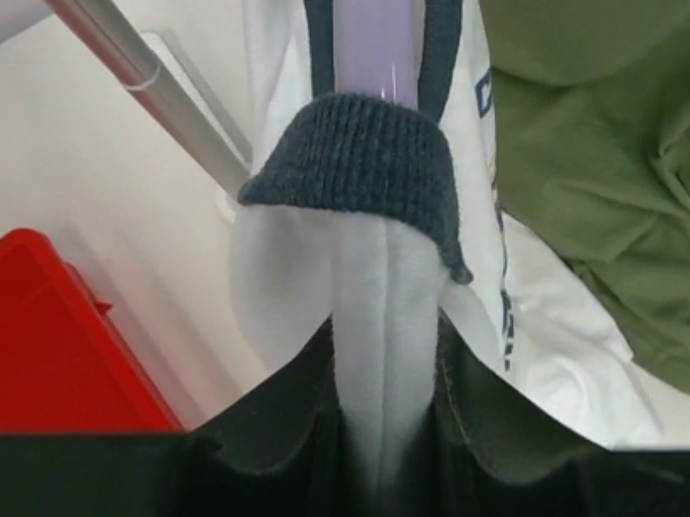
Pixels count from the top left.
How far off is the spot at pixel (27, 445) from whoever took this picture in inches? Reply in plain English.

The z-distance from the camera to the spot at pixel (27, 445) is 1.4 inches.

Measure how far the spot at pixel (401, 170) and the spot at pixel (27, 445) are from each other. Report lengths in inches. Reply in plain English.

The spot at pixel (27, 445) lies at a distance from the spot at pixel (401, 170) of about 2.4 inches.

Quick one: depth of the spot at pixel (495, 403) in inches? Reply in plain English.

The spot at pixel (495, 403) appears at a camera distance of 3.5 inches.

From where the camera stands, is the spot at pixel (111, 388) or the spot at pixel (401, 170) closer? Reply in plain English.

Of the spot at pixel (111, 388) and the spot at pixel (401, 170), the one in front from the camera's view is the spot at pixel (401, 170).

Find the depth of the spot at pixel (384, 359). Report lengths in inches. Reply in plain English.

The distance from the camera to the spot at pixel (384, 359) comes out to 3.5 inches.

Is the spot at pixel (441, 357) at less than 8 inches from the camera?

Yes.

